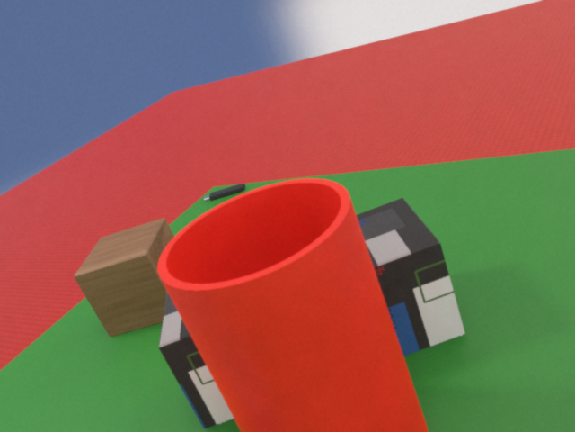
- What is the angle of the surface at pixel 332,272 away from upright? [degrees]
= 0
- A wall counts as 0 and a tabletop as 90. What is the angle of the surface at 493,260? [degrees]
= 90
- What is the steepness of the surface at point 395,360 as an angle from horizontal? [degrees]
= 90
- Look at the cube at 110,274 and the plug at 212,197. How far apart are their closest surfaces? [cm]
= 14.9
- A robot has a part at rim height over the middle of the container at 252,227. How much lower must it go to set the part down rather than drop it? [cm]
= 11.2
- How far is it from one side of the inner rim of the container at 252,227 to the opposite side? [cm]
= 6.7
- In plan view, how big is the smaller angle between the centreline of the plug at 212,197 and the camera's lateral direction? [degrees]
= 5
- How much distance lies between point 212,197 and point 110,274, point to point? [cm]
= 21.0
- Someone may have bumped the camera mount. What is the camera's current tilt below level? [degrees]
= 24
